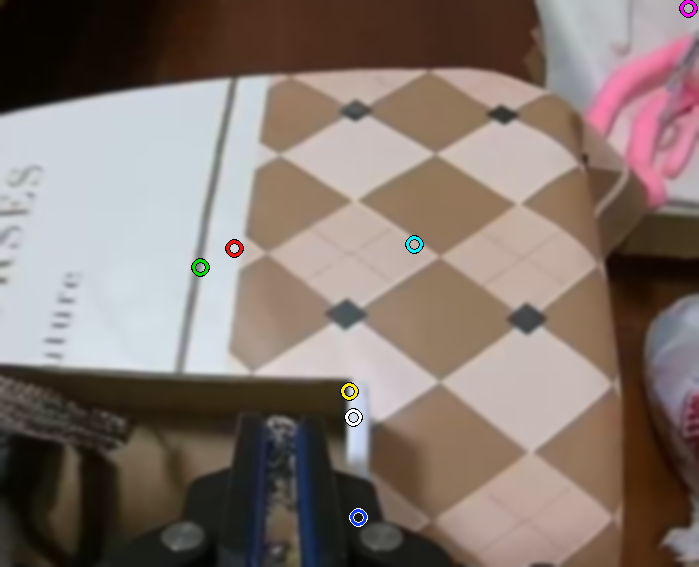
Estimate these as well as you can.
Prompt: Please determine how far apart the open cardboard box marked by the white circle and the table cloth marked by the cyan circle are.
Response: Best guess: 4.7 inches.

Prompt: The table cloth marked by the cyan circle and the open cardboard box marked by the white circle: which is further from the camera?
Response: The table cloth is deeper.

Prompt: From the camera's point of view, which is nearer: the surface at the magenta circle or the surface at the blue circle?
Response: The surface at the blue circle sits closer.

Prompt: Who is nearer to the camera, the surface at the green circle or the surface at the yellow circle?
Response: The surface at the yellow circle, I think.

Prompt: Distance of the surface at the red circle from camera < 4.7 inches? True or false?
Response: false

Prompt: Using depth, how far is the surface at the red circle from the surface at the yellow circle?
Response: Roughly 5.1 inches.

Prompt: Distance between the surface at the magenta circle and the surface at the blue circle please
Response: About 33.9 inches.

